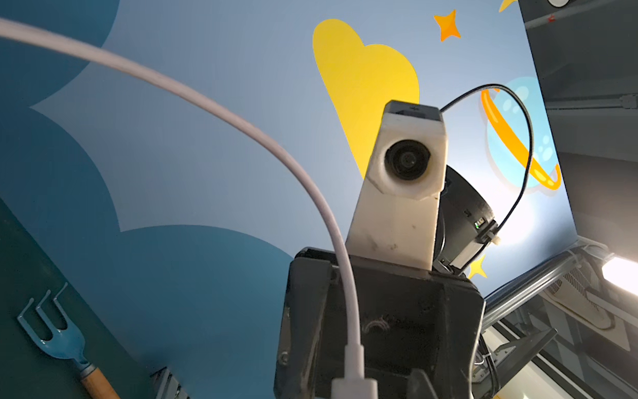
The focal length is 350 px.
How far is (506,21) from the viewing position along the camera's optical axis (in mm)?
612

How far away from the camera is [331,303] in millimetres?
166

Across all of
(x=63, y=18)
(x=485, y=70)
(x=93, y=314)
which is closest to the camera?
(x=63, y=18)

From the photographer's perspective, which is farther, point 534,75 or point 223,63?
point 534,75

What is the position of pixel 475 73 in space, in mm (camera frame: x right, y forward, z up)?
(303, 628, 225)

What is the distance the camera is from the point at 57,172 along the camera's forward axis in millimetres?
566

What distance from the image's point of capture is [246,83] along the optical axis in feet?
1.894

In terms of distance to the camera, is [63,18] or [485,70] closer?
[63,18]

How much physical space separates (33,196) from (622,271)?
3.383 ft

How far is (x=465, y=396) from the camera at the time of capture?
161 mm

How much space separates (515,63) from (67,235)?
2.734 feet

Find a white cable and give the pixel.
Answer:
(239, 126)

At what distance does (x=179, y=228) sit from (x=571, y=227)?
83.2 cm

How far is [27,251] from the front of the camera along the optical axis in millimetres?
521

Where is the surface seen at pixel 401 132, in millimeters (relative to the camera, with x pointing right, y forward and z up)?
(41, 166, 31)

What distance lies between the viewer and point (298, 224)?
65.2 cm

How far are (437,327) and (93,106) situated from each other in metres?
0.585

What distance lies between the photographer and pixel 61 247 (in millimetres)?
583
